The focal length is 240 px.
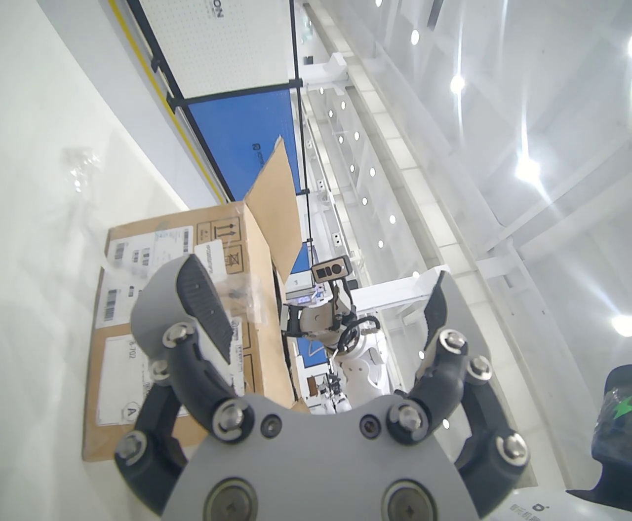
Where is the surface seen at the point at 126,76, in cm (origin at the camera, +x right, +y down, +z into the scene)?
(-125.0, -116.7, 138.3)

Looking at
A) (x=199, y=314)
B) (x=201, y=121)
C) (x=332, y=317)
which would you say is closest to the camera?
(x=199, y=314)

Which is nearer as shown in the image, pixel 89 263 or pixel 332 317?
pixel 89 263

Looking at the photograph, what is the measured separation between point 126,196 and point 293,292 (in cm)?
681.7

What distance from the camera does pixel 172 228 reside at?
25.7 centimetres

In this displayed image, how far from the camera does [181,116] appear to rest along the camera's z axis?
2176 millimetres

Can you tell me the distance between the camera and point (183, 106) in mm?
2011

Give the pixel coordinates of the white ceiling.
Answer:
[444,163]

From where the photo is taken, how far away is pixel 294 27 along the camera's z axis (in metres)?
1.708

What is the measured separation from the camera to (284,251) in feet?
1.560

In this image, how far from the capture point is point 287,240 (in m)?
0.470

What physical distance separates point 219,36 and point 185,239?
7.404 ft

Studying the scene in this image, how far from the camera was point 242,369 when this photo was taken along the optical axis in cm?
20.2

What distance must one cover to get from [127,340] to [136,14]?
239.9 centimetres

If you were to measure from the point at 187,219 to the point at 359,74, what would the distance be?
11275 millimetres

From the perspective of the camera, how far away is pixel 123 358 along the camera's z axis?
194 millimetres

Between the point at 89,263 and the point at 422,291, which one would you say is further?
the point at 422,291

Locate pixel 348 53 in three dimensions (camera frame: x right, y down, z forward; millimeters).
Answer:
(999, -8251, 9036)
